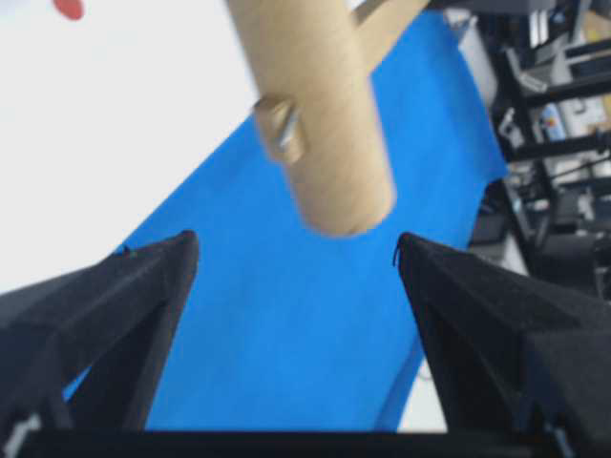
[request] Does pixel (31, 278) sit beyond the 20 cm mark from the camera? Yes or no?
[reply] yes
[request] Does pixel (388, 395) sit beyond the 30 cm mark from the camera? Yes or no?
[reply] yes
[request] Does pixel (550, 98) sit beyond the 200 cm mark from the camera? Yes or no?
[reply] no
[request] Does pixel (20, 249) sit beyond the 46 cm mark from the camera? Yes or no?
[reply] no
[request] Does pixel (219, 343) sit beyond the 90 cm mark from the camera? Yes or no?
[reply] no
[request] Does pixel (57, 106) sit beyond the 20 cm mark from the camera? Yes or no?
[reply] yes
